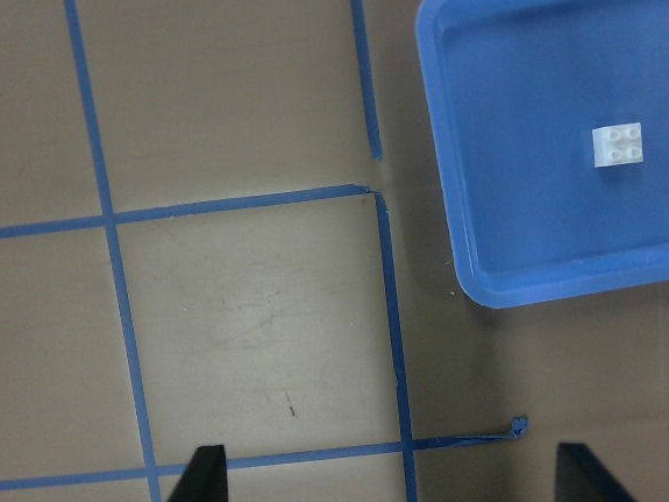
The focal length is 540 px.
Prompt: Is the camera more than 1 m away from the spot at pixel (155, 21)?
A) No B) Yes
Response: A)

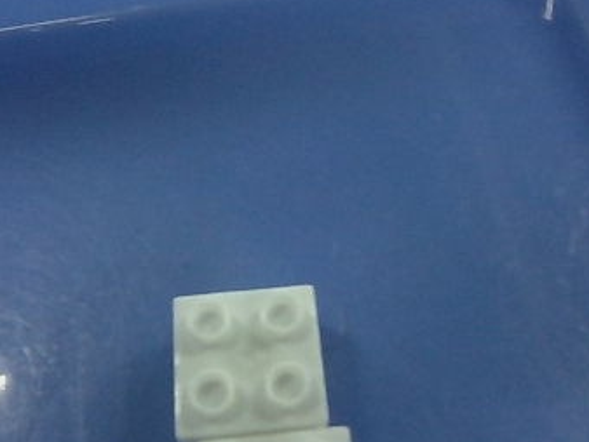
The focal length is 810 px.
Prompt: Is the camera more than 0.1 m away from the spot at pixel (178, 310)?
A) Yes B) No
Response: A)

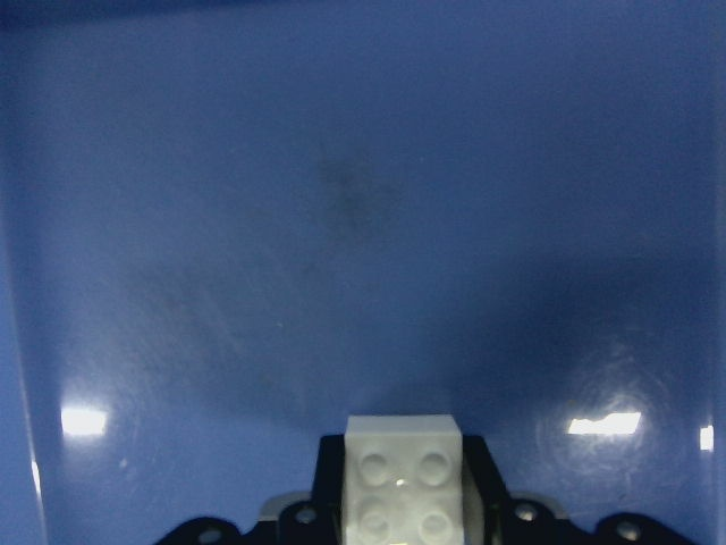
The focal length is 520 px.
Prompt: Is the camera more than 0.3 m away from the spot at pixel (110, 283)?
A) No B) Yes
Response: A)

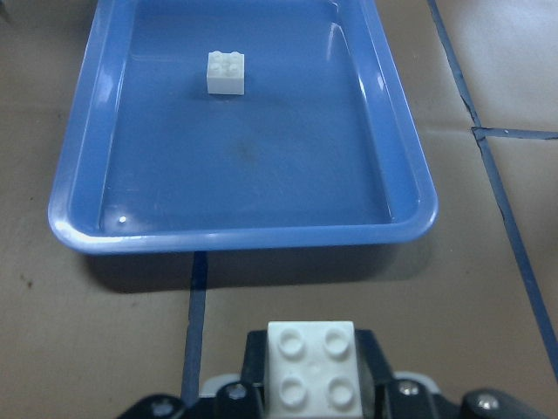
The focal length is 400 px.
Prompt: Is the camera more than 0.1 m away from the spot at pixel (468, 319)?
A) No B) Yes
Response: B)

